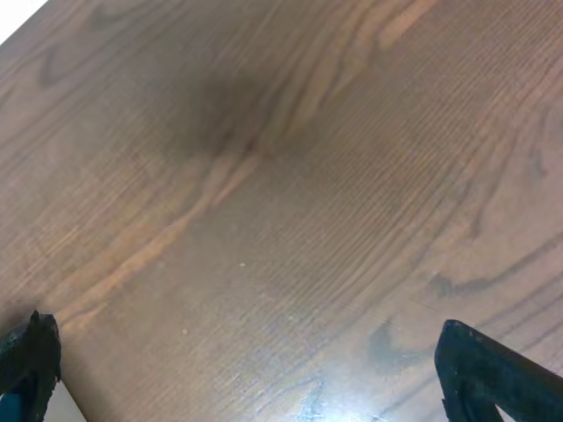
### What distance is the surface at (502, 29) from the camera at (centimetres)?
36.8cm

### What distance is the surface at (137, 331) from the camera at (centimetres)?
35.3cm

### What distance is the surface at (377, 303) from the camera at (centimetres)?
33.5cm

### What distance is the surface at (36, 361) from the camera at (centimetres)?
8.1cm

### What distance is the surface at (392, 83) from the camera at (centimetres)?
37.1cm

### What distance is the surface at (272, 217) from the camera at (centimetres)?
35.9cm

### Could you work out the distance between the surface at (502, 29) and the surface at (137, 331) (centimetres)?
44.4cm

